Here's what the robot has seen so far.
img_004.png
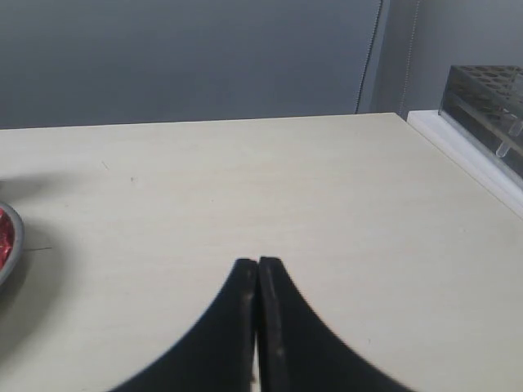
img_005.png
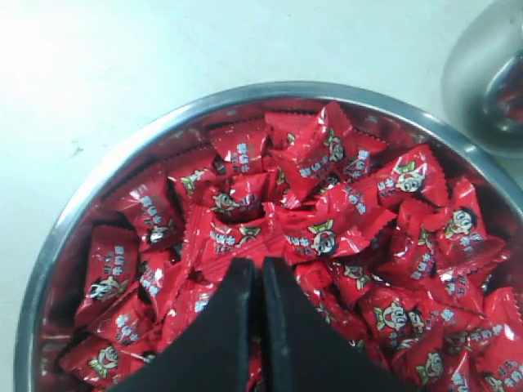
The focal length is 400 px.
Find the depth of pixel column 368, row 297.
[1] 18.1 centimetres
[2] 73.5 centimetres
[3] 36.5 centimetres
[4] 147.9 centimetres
1
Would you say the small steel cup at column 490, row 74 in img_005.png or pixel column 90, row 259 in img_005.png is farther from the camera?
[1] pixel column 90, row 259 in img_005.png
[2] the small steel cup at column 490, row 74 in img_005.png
1
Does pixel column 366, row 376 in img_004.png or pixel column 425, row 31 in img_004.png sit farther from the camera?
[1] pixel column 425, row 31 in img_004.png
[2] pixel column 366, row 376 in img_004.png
1
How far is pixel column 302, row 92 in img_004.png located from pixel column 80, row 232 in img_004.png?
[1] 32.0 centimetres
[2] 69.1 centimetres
2
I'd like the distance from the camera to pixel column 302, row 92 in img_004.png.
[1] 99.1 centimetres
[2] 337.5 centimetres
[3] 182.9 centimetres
1
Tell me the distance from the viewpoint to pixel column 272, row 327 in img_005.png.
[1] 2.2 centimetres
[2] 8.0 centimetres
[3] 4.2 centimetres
2
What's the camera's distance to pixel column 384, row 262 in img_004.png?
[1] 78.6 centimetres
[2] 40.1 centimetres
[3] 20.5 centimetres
2
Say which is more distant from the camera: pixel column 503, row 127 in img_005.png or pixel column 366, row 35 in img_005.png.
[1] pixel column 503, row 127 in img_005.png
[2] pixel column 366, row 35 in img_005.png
2
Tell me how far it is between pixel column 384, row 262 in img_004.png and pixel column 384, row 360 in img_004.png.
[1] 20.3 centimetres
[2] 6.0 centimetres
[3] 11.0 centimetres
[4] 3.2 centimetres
3
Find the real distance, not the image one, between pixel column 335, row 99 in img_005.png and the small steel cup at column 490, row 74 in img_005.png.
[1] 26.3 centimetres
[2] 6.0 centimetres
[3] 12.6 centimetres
2
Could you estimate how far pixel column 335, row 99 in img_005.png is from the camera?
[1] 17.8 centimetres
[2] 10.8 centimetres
1
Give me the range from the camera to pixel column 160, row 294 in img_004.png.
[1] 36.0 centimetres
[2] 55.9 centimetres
1
